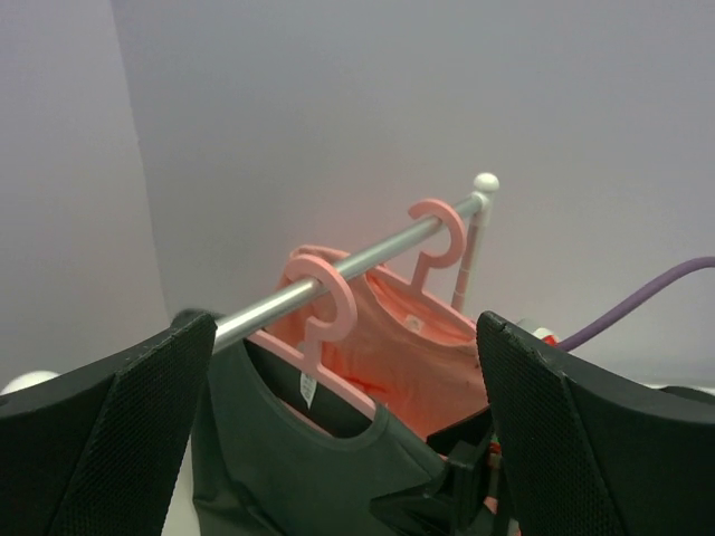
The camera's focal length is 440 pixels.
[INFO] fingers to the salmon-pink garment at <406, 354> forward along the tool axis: 0.218 metres
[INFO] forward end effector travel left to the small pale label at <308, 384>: 0.120 metres
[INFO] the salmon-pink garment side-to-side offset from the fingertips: 0.064 metres right
